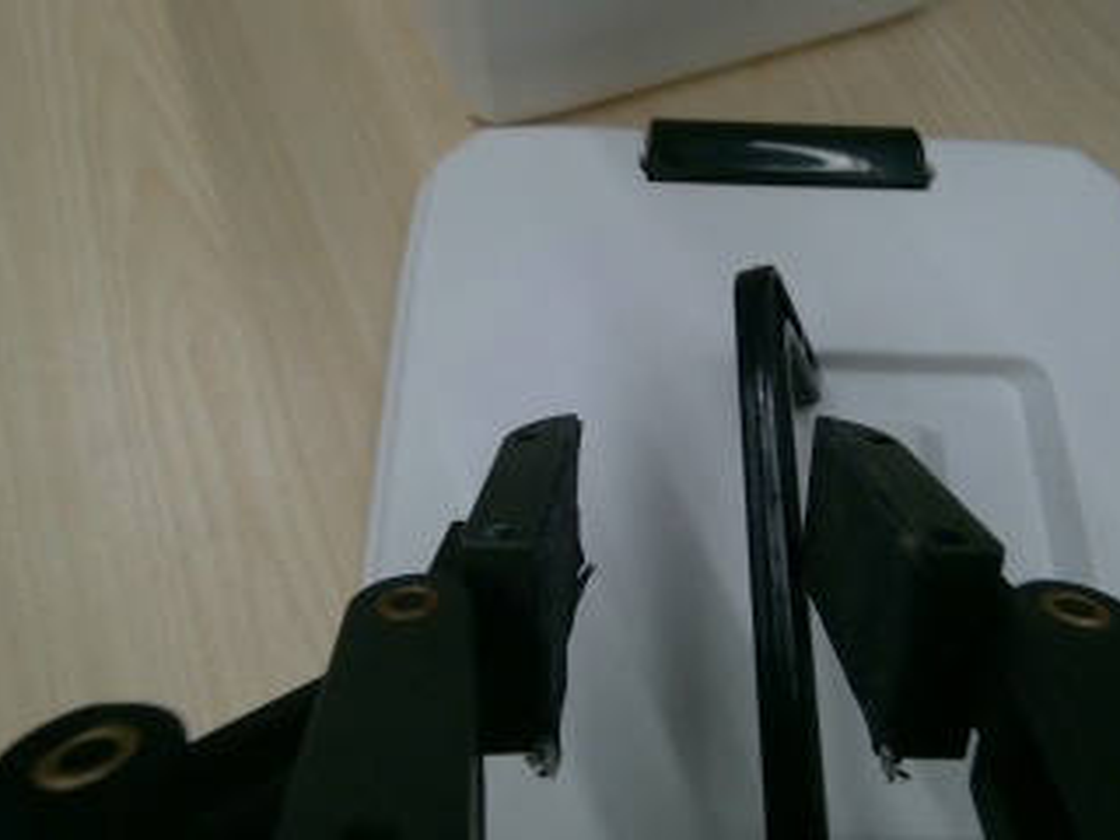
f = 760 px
- Point to a thin black handle.
- (771, 400)
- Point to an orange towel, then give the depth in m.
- This photo doesn't show any orange towel.
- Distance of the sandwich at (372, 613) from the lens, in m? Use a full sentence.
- There isn't a sandwich in this view.
